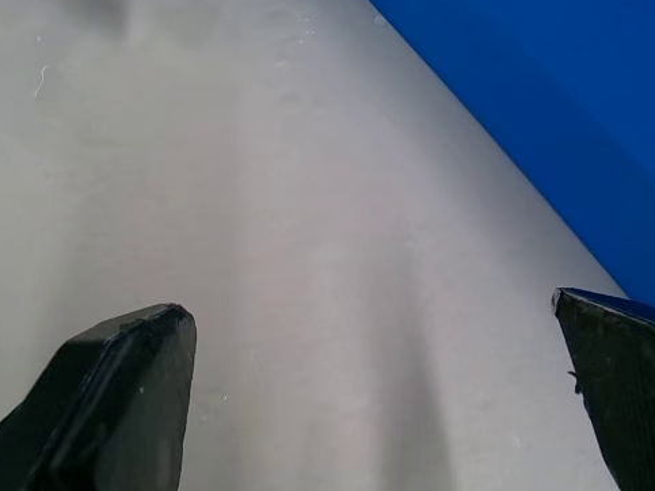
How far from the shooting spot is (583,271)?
18.9 centimetres

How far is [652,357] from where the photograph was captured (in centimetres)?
6.7

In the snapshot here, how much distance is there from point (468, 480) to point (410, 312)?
0.055 m

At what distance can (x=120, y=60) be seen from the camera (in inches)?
8.72

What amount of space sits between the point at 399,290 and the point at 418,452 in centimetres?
5.3

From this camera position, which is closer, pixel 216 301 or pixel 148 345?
pixel 148 345

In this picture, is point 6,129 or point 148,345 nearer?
point 148,345

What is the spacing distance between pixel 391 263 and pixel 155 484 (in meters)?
0.125

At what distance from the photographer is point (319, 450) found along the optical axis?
0.495 ft

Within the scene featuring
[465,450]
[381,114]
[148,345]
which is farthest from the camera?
[381,114]

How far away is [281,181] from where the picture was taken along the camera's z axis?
0.650 ft

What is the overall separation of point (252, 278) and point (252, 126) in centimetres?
6.5

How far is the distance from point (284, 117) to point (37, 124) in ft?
0.304

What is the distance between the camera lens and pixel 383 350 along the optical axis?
0.169 meters

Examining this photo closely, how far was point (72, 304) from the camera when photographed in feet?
0.549

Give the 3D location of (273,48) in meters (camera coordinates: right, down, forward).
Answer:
(-0.023, -0.084, 0.230)

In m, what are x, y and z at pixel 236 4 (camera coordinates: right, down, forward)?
(-0.040, -0.107, 0.241)

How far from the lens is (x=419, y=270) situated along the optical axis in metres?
0.184

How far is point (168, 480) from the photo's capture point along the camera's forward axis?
7.8 cm

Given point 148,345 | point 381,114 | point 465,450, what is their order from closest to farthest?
point 148,345
point 465,450
point 381,114

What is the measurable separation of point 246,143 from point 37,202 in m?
0.076

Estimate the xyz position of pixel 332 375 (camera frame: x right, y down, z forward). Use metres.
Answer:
(0.002, 0.040, 0.163)
